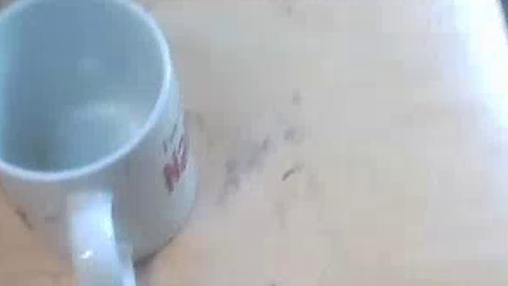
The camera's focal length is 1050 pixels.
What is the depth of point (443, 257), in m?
0.44
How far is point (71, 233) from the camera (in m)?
0.38
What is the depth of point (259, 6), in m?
0.51
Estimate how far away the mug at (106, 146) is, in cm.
45.1
